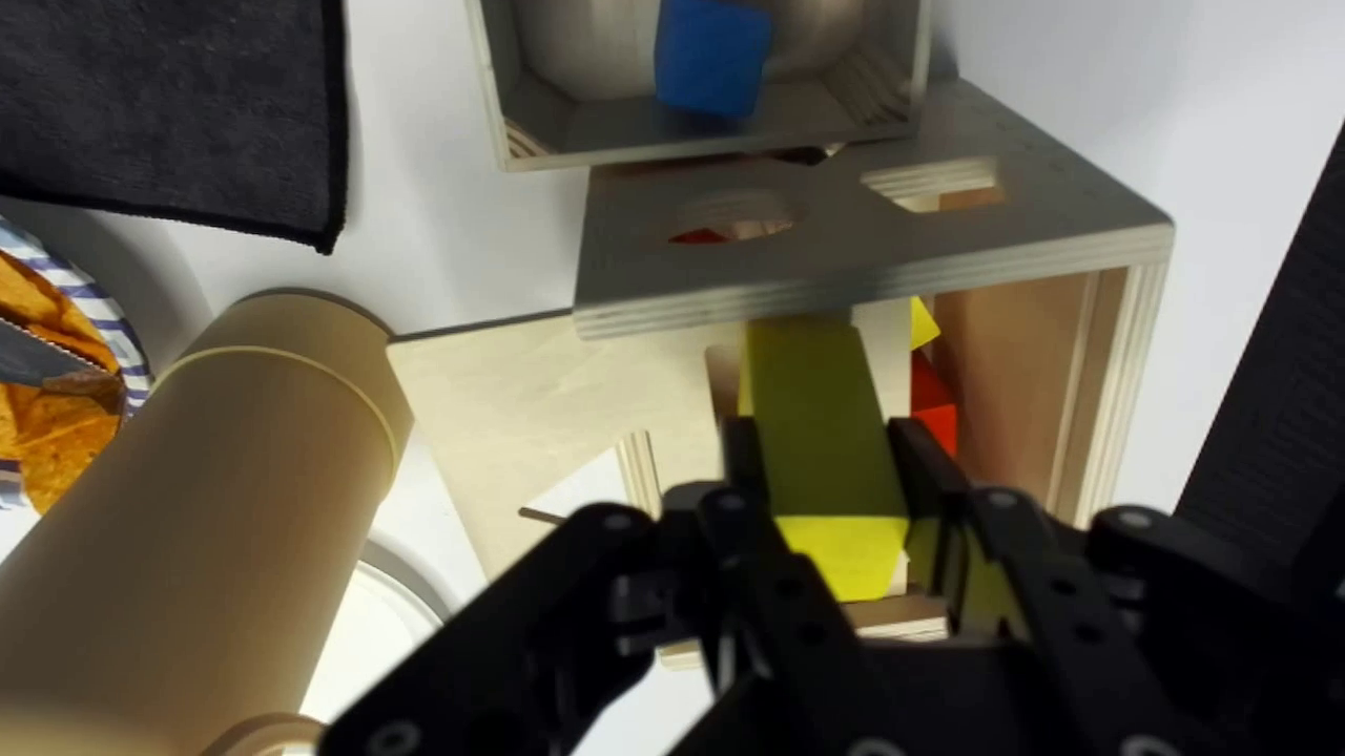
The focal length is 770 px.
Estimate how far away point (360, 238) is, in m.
0.314
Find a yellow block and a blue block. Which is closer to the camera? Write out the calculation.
Yellow block: pixel (825, 431), depth ≈ 16.1 cm
Blue block: pixel (714, 57), depth ≈ 22.4 cm
Comparison: 16.1 < 22.4
Answer: yellow block
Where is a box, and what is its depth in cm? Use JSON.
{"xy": [841, 252], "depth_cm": 18.3}
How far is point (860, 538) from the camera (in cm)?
14.8
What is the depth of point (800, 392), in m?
0.171
